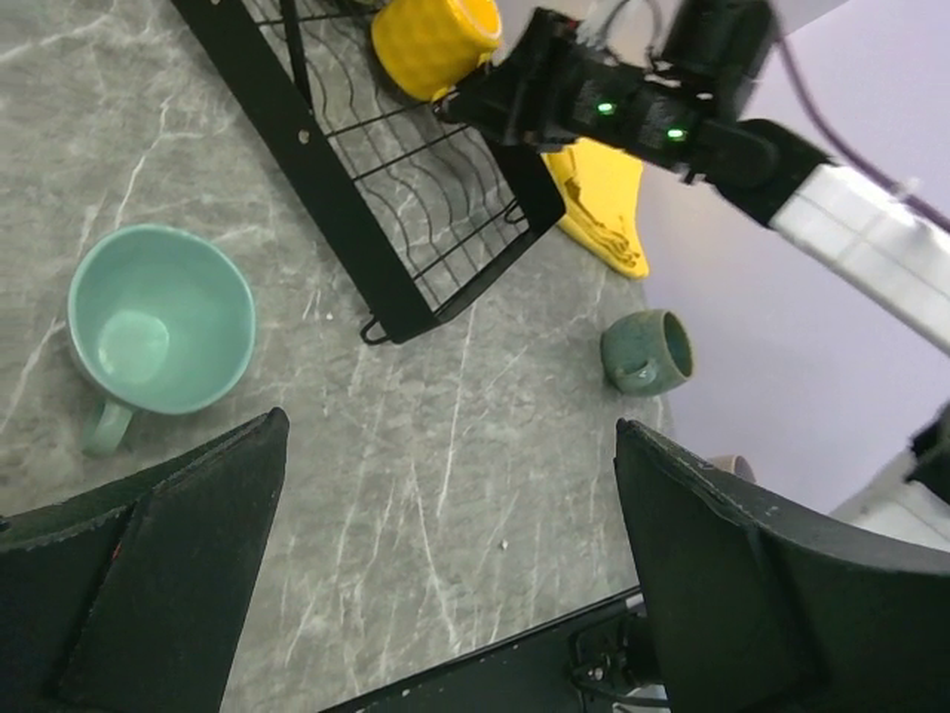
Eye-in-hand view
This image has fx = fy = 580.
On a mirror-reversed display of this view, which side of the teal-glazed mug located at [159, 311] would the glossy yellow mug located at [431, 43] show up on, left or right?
left
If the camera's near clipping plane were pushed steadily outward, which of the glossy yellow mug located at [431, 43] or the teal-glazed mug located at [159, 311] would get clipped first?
the teal-glazed mug
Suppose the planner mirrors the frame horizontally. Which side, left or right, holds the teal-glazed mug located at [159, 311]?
right
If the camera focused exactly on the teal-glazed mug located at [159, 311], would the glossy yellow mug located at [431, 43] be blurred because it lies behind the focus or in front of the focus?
behind the focus
